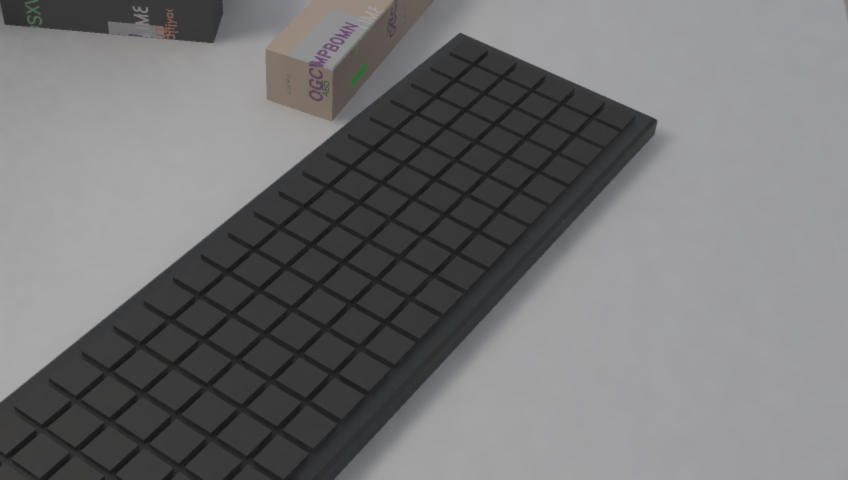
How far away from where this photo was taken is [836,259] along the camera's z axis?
0.65 metres

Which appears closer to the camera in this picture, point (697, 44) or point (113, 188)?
point (113, 188)

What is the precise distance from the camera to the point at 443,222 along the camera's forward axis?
630 mm

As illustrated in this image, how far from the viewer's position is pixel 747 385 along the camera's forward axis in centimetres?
58.8

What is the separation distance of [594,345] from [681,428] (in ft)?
0.19

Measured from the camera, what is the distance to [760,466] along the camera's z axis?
1.822ft

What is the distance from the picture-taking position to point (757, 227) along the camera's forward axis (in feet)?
2.19

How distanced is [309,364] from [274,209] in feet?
0.33

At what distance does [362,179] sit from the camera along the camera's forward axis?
64.9 centimetres

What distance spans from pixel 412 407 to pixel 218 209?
0.16 meters

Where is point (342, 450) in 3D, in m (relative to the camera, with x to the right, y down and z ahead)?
(-0.033, 0.086, 0.531)

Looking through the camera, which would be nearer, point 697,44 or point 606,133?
point 606,133

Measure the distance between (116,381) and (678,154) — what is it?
0.33 meters

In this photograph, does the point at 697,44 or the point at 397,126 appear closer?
the point at 397,126

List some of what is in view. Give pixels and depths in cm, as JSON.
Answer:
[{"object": "keyboard", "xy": [330, 285], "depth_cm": 59.4}]

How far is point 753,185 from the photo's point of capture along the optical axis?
2.268 feet

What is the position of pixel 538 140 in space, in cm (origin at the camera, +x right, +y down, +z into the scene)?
(6.0, -5.2, 68.0)

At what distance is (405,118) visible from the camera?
27.05 inches
